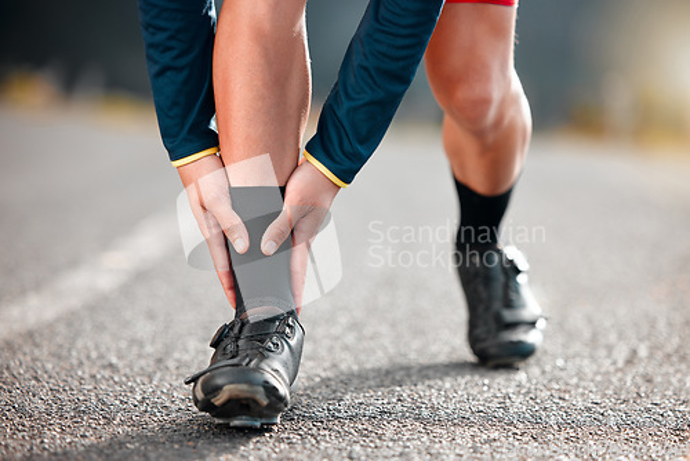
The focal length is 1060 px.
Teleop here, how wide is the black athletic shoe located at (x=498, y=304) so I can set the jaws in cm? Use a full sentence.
A grasp on the black athletic shoe located at (x=498, y=304) requires a jaw opening of about 9 centimetres.

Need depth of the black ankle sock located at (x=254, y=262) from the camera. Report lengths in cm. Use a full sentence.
The depth of the black ankle sock located at (x=254, y=262) is 119 centimetres.

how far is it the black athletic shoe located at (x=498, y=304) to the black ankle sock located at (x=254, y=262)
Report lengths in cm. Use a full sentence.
Measured point to point, the black athletic shoe located at (x=498, y=304) and the black ankle sock located at (x=254, y=262) are 41 centimetres apart.

